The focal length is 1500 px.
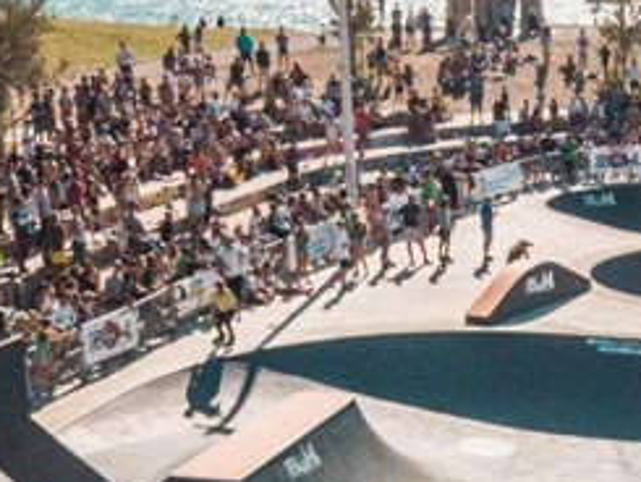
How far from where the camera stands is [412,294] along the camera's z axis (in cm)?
2720

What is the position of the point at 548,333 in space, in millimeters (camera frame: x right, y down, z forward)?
(3594, 1484, 23705)

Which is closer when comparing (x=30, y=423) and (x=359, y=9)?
(x=30, y=423)

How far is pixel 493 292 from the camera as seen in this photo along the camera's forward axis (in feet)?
82.0

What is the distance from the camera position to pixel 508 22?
56.1 meters

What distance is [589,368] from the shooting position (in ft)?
76.3

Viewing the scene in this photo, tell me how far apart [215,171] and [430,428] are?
13.4 m

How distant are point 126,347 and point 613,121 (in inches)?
800

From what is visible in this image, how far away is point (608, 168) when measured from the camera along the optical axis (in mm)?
35852

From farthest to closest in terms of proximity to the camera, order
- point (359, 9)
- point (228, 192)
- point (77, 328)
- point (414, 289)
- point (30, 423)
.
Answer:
point (359, 9) > point (228, 192) > point (414, 289) > point (77, 328) > point (30, 423)

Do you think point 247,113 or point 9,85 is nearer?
point 9,85

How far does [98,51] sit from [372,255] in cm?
2652

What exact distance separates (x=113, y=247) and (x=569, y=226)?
9813 mm

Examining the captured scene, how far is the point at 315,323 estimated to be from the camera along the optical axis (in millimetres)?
25120

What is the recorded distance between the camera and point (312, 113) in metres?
39.7

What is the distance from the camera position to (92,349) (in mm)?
22796

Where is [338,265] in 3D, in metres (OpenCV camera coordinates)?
(0.36, 0.46, 28.09)

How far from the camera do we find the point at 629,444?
71.2 feet

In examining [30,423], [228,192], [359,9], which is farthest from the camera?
[359,9]

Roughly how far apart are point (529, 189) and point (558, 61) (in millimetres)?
17711

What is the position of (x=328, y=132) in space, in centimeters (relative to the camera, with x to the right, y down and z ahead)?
(23, -275, 3866)

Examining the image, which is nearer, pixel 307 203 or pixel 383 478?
pixel 383 478

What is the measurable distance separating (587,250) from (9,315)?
476 inches
